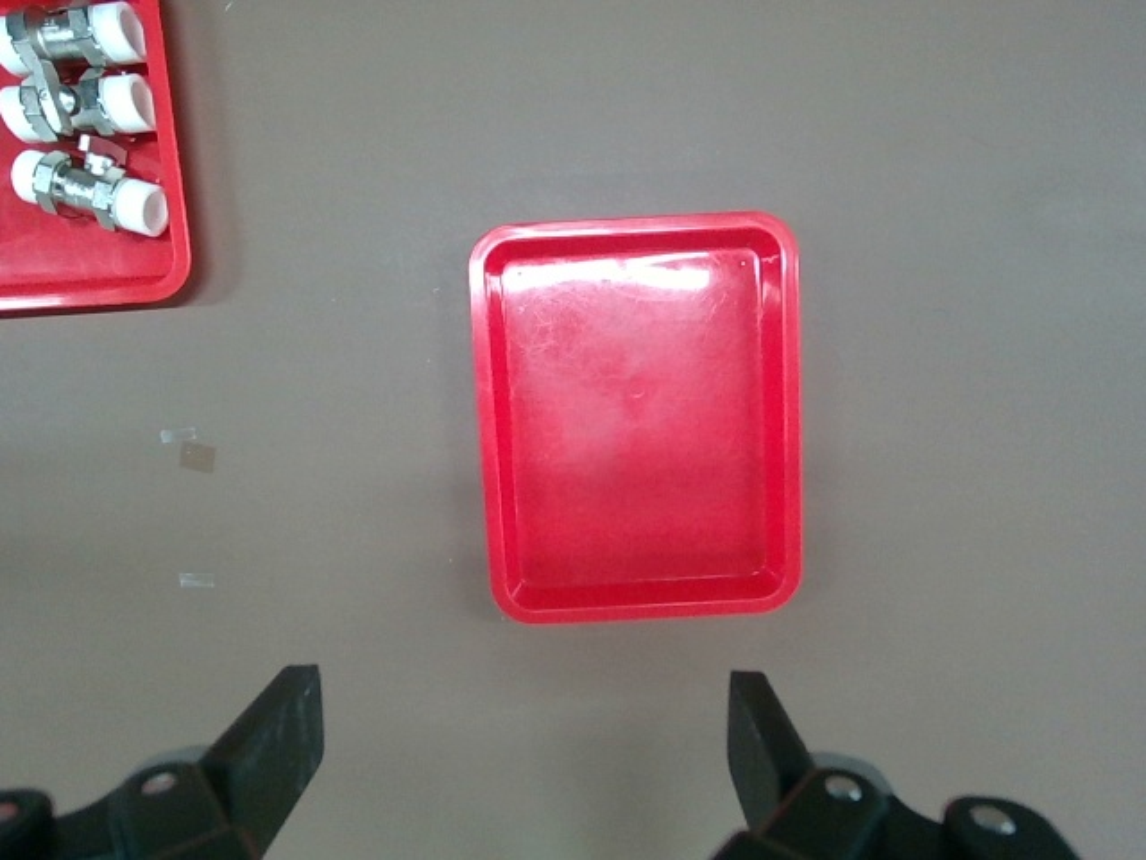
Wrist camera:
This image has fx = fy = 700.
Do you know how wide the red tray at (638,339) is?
~10 inches
